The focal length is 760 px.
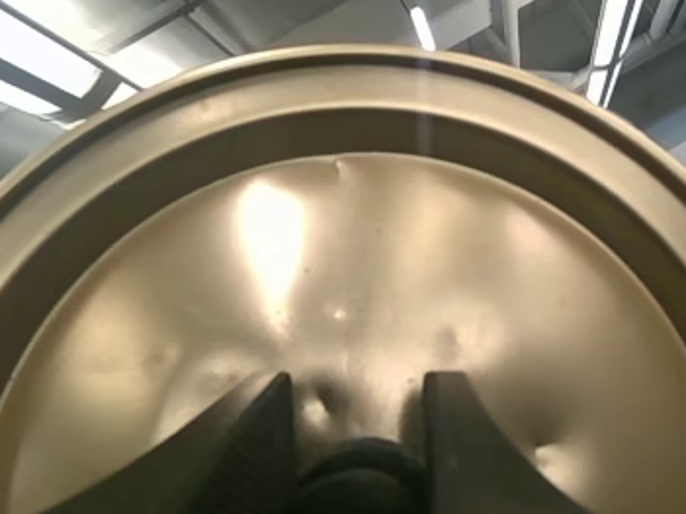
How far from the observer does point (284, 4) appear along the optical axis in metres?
1.958

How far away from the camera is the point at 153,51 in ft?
6.340

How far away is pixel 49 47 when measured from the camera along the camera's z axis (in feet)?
4.867

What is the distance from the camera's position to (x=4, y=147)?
6.864 ft

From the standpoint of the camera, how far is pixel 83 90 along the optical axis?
5.488 ft

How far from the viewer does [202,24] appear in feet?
6.279

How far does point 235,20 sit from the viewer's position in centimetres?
194.4

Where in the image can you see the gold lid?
(387, 237)

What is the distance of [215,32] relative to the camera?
1.957 m
